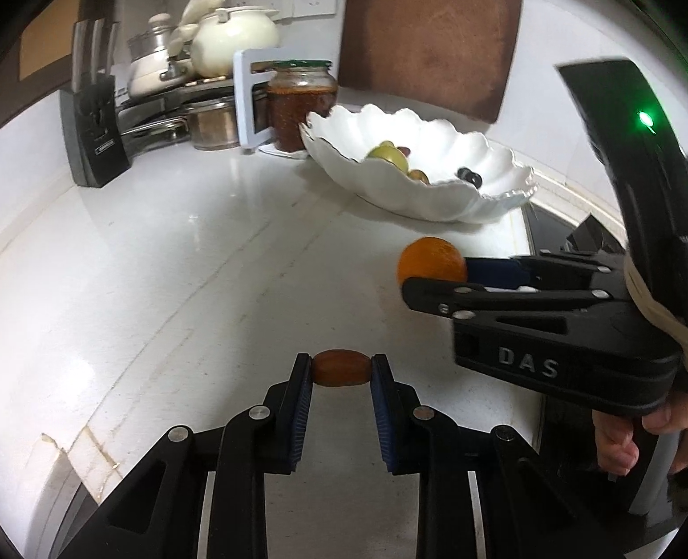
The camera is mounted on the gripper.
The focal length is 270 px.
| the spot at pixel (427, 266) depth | 15.4 cm |
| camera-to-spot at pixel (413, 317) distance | 18.5 cm |
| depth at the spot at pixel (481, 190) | 31.7 cm |
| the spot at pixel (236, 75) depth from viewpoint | 27.4 cm |
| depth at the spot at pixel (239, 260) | 21.4 cm |
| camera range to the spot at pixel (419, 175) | 27.8 cm |
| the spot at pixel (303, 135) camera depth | 26.2 cm |
